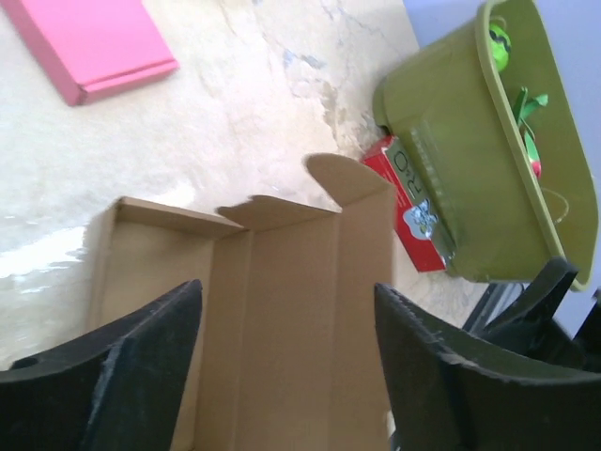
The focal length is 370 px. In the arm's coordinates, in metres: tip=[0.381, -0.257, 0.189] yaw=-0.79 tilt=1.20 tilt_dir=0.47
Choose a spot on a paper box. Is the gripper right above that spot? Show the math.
Paper box: pixel (423, 232)
Going straight down, the gripper lands at: (151, 303)
Error right in the image: about 0.323 m
Error up in the image: about 0.098 m
Image right, in the arm's axes = (cos(yaw), sin(yaw)) = (cos(-0.79), sin(-0.79)) = (0.704, -0.710)
Image up, in the arm's axes = (-sin(yaw), cos(yaw)) = (0.710, 0.704)
Move = error right * image right + error up * image up = 0.323 * (0.704, -0.710) + 0.098 * (0.710, 0.704) = (0.297, -0.160) m
Goal = tip + move = (0.381, -0.257) + (0.297, -0.160) = (0.678, -0.417) m
Length of the move = sqrt(0.297^2 + (-0.160)^2) = 0.337 m
Lined up (within 0.02 m)? 0.337 >= 0.02, so no
